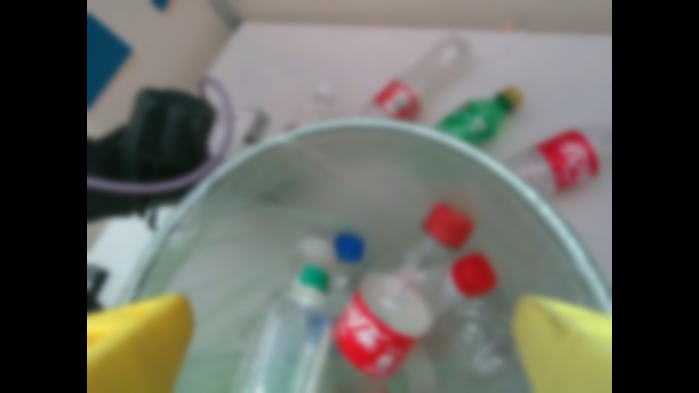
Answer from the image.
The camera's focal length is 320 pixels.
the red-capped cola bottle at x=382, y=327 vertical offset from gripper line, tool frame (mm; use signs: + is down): +105
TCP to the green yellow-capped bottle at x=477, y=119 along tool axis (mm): 342
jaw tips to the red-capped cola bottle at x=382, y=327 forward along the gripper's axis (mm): 86
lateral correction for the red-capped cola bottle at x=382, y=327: right
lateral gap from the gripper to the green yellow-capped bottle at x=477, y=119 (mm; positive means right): +160
